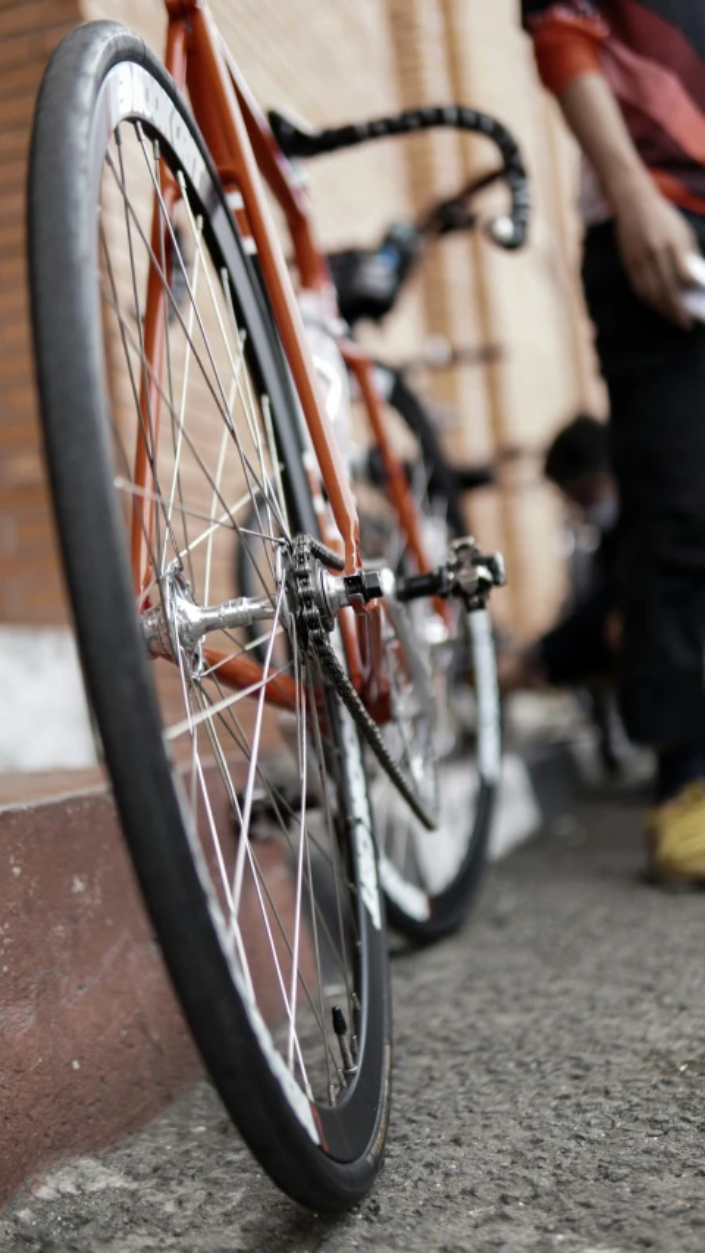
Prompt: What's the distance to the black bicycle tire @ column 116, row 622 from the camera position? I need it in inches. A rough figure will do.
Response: 35 in

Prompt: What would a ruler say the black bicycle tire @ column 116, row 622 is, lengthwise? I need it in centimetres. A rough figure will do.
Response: 57 cm

